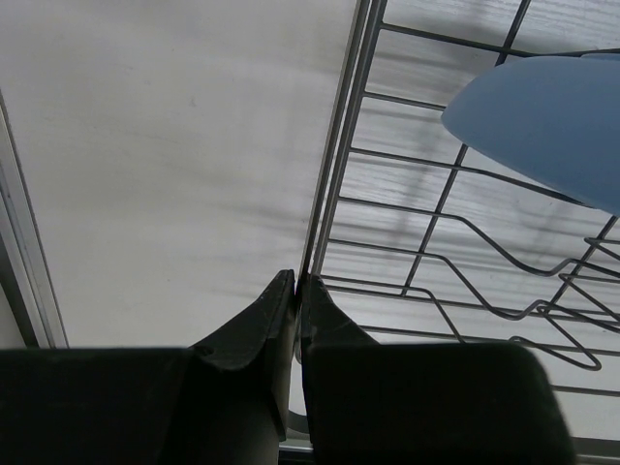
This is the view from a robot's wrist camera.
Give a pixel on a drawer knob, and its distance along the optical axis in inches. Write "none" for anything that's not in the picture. none
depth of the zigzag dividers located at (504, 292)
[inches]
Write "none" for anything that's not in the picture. 11.6
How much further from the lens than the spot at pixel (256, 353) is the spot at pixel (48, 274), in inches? 8.5
